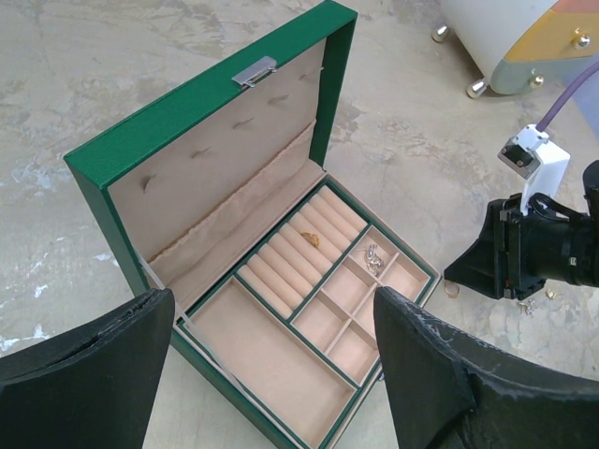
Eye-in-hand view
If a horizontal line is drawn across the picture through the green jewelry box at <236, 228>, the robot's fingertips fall below it.
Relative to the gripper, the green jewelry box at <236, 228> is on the left.
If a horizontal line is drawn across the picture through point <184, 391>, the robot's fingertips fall above it.
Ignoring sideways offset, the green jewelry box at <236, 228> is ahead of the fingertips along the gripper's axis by 0.170 meters.
